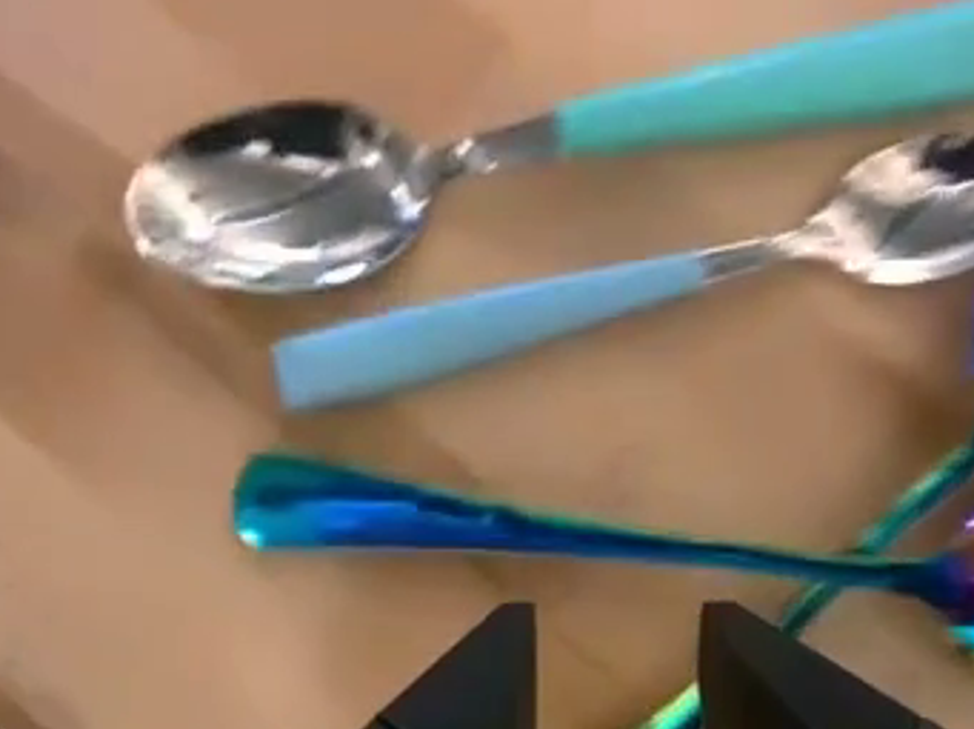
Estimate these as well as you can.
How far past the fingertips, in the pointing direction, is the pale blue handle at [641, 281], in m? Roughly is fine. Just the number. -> 0.10
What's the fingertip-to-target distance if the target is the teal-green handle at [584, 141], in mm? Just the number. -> 124
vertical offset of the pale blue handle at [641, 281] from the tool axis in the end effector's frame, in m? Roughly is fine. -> up by 0.03
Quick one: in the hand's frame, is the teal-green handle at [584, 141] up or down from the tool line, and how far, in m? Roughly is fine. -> up by 0.06
